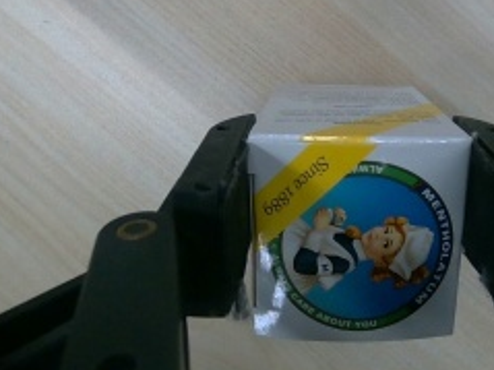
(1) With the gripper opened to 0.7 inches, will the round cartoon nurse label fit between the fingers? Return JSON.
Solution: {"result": false}
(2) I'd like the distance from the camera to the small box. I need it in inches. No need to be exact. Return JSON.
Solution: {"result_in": 3}
